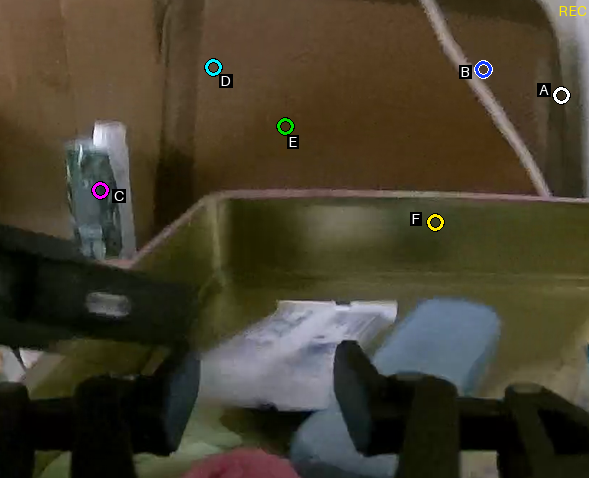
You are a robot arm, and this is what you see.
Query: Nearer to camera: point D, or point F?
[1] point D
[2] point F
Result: [2]
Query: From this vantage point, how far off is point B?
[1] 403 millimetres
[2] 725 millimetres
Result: [1]
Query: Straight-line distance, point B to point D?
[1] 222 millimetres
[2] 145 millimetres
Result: [1]
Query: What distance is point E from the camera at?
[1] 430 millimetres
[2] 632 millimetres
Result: [1]
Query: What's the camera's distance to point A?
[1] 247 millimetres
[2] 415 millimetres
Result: [2]
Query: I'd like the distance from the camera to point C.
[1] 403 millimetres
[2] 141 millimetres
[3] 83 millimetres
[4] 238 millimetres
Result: [1]
